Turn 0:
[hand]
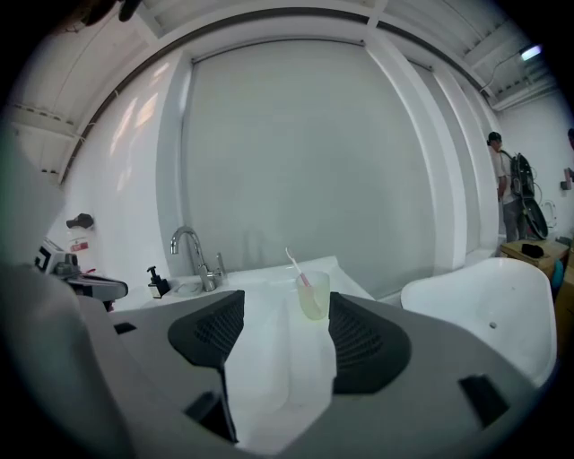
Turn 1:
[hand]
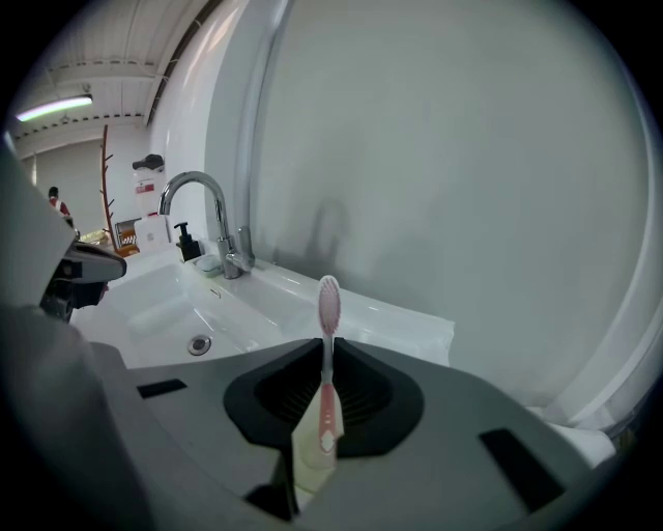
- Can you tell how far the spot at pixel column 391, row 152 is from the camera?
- 30.9 cm
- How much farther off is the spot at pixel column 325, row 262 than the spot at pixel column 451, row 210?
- 18.9 cm
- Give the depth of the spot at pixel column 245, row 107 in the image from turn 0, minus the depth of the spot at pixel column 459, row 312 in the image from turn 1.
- 30.4 cm
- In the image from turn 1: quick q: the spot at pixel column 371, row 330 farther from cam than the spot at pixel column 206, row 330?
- nope
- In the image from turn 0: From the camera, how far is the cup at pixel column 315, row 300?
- 27.6 cm
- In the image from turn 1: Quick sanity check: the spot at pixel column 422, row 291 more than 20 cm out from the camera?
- yep
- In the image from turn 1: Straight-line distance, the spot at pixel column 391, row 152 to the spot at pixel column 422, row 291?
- 34.8 cm
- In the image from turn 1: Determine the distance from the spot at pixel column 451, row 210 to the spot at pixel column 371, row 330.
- 30.8 cm
